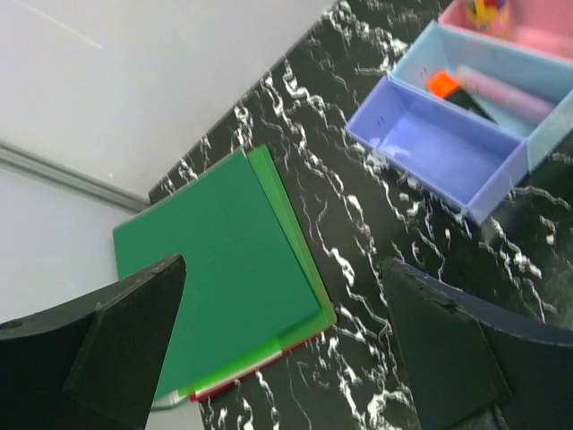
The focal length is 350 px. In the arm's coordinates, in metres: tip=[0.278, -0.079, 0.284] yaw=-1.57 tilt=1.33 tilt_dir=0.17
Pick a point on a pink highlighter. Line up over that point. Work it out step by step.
Pink highlighter: pixel (532, 107)
Going straight down, the gripper lands at: (433, 326)
Error right in the picture ~ 0.131 m
Error up in the picture ~ 0.201 m
Picture right, in the arm's axes = (cos(yaw), sin(yaw)) = (cos(-1.57), sin(-1.57)) = (0.001, -1.000)
Picture up, in the arm's axes = (-sin(yaw), cos(yaw)) = (1.000, 0.001)
Move = error right * picture right + error up * picture up = 0.131 * (0.001, -1.000) + 0.201 * (1.000, 0.001) = (0.201, -0.131) m
New position = tip + move = (0.278, -0.079) + (0.201, -0.131) = (0.479, -0.210) m
Distance to move = sqrt(0.201**2 + (-0.131)**2) = 0.240 m
Lined up before moving (within 0.02 m)? 0.240 >= 0.02, so no
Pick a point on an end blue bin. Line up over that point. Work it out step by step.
End blue bin: pixel (470, 161)
Going straight down, the gripper lands at: (433, 326)
Error right in the picture ~ 0.066 m
Error up in the picture ~ 0.171 m
Picture right, in the arm's axes = (cos(yaw), sin(yaw)) = (cos(-1.57), sin(-1.57)) = (0.001, -1.000)
Picture up, in the arm's axes = (-sin(yaw), cos(yaw)) = (1.000, 0.001)
Move = error right * picture right + error up * picture up = 0.066 * (0.001, -1.000) + 0.171 * (1.000, 0.001) = (0.171, -0.066) m
New position = tip + move = (0.278, -0.079) + (0.171, -0.066) = (0.449, -0.145) m
Distance to move = sqrt(0.171**2 + (-0.066)**2) = 0.183 m
Lined up before moving (within 0.02 m)? 0.183 >= 0.02, so no
